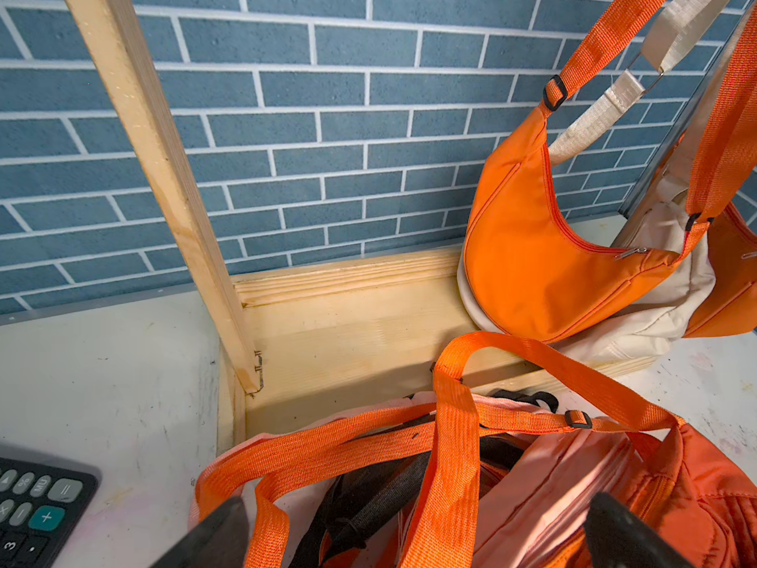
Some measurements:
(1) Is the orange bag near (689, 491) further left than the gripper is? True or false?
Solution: False.
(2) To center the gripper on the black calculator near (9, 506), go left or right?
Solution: left
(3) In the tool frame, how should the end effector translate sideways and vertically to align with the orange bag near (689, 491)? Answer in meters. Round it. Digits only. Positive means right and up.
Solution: 0.19, -0.13
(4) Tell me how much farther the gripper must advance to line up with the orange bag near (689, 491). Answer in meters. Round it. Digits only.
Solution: 0.09
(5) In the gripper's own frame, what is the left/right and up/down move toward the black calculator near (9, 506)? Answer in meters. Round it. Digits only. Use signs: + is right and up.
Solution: -0.35, -0.19
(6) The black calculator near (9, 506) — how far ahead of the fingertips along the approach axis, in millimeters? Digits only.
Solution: 130
